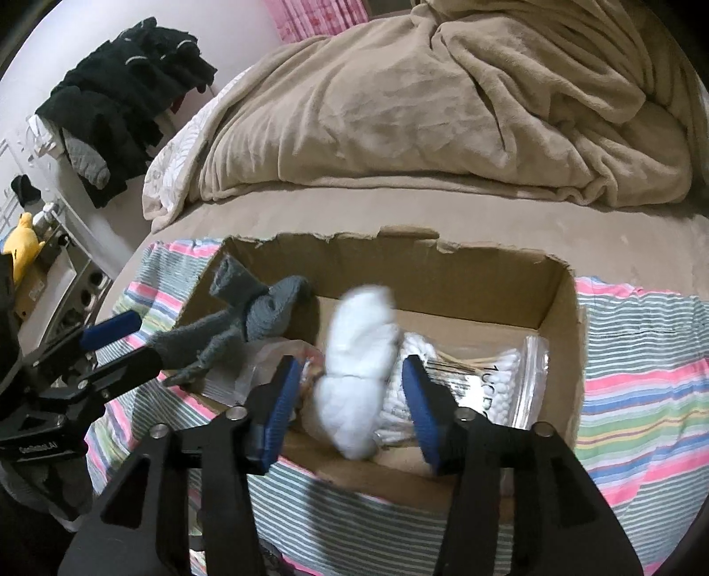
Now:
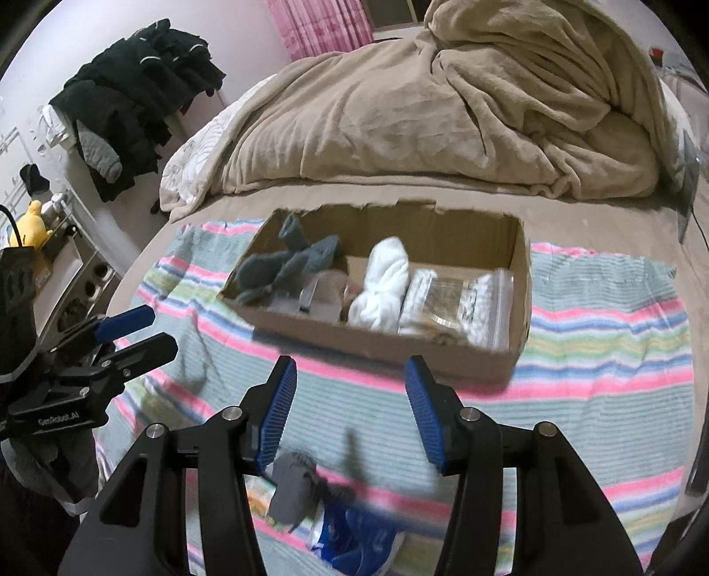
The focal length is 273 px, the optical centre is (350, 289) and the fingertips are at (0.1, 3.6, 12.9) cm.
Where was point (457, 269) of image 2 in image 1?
[471, 327]
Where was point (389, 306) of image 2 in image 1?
[363, 401]
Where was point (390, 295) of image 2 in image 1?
[365, 382]
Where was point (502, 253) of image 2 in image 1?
[536, 306]
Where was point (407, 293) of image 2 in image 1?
[391, 377]
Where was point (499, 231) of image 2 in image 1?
[535, 279]
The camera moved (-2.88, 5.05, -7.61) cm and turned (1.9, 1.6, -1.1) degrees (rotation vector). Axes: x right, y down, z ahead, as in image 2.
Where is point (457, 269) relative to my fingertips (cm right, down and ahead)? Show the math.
Same point in image 1: (471, 327)
Lens distortion: small
Corrected for the turn = (471, 327) rotated by (-1.9, -1.6, 1.1) degrees = (462, 338)
Disparity in y = 338 - 269 = 69 px
Pixels from centre = 338 - 289 = 49 px
Depth = (focal length * move down - pixels from centre * move ahead) / disparity = (273 * 5.05 - 49 * (-7.61)) / 69 = (1378.65 - (-372.89)) / 69 = 1751.54 / 69 = 25.4 cm
Right of the camera: about 10.6 cm
Down from the camera: about -2.0 cm
Offset = (right, down, depth) - fingertips = (10.6, -2.0, 25.4) - (0.1, 3.6, 12.9) = (10.5, -5.6, 12.5) cm
Would closing now pinch that exact spot? no
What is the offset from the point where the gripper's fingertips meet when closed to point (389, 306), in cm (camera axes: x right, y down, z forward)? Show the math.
Same point in image 1: (363, 401)
Lens distortion: small
Corrected for the turn = (363, 401) rotated by (-1.9, -1.6, 1.1) degrees = (353, 412)
Disparity in y = 412 - 306 = 106 px
Pixels from centre = 412 - 289 = 123 px
Depth = (focal length * move down - pixels from centre * move ahead) / disparity = (273 * 5.05 - 123 * (-7.61)) / 106 = (1378.65 - (-936.03)) / 106 = 2314.68 / 106 = 21.8 cm
Right of the camera = (x - centre x) * depth / focal length = (389 - 350) * 21.8 / 273 = 3.1 cm
Down from the camera = (y - centre y) * depth / focal length = (306 - 289) * 21.8 / 273 = 1.4 cm
Offset = (right, down, depth) - fingertips = (3.1, 1.4, 21.8) - (0.1, 3.6, 12.9) = (3.0, -2.2, 8.9) cm
Would closing now pinch that exact spot? no
